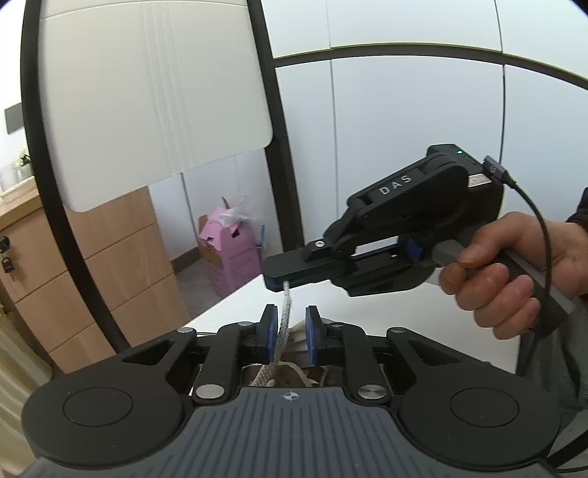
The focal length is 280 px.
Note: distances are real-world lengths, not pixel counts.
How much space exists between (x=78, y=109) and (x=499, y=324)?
40.0 cm

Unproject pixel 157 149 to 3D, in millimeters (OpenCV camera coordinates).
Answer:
(-147, -106, 265)

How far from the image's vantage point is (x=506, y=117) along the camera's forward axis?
1.060 feet

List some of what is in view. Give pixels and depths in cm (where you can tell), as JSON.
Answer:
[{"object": "wooden cabinet", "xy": [91, 264]}, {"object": "pink box", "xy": [231, 253], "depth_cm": 83.5}, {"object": "black cable", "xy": [547, 250]}, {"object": "grey shoelace", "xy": [283, 324]}]

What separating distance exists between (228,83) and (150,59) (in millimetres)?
113

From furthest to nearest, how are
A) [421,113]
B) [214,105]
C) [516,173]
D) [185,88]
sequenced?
[421,113], [516,173], [214,105], [185,88]

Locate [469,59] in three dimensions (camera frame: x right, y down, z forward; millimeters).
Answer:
(310, -325, 318)

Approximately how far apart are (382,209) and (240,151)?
0.820 feet

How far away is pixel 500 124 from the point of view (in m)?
0.336

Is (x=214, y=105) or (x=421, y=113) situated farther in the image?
(x=421, y=113)

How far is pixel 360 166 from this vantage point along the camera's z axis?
571 mm

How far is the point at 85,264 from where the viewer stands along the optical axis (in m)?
0.219

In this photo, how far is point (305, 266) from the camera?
0.171 meters

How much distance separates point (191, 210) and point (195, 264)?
25.3 centimetres

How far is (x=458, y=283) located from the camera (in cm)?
16.1

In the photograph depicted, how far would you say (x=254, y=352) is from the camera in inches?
3.74

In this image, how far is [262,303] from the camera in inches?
14.16

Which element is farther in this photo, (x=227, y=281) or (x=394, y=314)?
(x=227, y=281)
